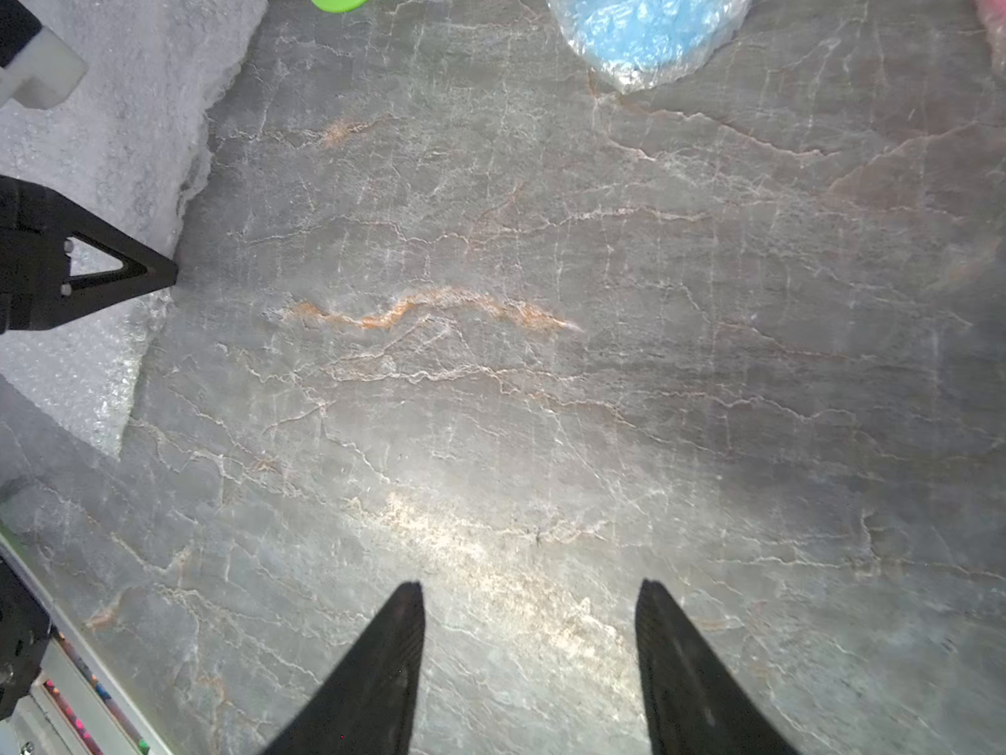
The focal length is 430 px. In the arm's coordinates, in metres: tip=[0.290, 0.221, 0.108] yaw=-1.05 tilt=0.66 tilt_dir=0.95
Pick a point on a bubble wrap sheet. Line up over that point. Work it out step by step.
Bubble wrap sheet: pixel (117, 148)
Where the gripper would land: (596, 522)
Gap right in the picture ≈ -0.354 m
Gap up in the picture ≈ 0.226 m
Picture right, in the arm's axes = (cos(yaw), sin(yaw)) = (cos(-1.05), sin(-1.05)) = (0.498, -0.867)
Picture up, in the arm's axes = (-sin(yaw), cos(yaw)) = (0.867, 0.498)
Move = gap right × picture right + gap up × picture up = -0.354 × (0.498, -0.867) + 0.226 × (0.867, 0.498) = (0.020, 0.419) m
Target = tip + move = (0.290, 0.221) + (0.020, 0.419) = (0.310, 0.640) m
Distance to move = √(0.020² + 0.419²) = 0.419 m
Lined up before moving (within 0.02 m)? 0.419 ≥ 0.02, so no
